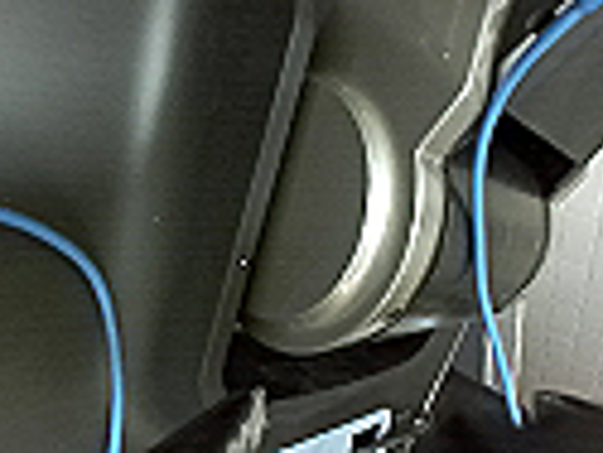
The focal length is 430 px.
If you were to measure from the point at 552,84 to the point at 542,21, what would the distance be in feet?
0.09

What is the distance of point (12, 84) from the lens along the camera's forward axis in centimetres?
14.1

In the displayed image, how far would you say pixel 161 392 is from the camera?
0.618 feet

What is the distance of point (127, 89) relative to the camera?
0.17m

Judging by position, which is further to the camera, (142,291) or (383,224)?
(142,291)

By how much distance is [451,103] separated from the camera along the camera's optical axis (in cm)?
14.1

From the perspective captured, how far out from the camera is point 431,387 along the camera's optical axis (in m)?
0.40

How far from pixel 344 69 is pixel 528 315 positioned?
1371 millimetres

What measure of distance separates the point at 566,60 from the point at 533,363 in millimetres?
1526

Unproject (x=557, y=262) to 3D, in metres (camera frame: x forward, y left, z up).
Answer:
(1.124, -0.675, -0.096)

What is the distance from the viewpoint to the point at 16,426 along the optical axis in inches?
6.24

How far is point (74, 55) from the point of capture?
152 millimetres

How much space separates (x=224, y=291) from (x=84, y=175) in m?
0.07

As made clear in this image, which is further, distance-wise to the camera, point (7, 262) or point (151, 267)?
point (151, 267)

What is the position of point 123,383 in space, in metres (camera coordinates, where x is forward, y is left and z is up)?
(0.178, 0.073, -0.065)

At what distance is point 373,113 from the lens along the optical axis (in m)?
0.15

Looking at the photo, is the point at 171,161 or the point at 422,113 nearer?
the point at 422,113

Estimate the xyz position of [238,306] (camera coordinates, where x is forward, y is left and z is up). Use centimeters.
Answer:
(18.7, 2.7, -3.4)

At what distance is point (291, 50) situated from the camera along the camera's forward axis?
6.39 inches

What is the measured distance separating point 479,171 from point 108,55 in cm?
14.0

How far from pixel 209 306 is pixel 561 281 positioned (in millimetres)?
1223
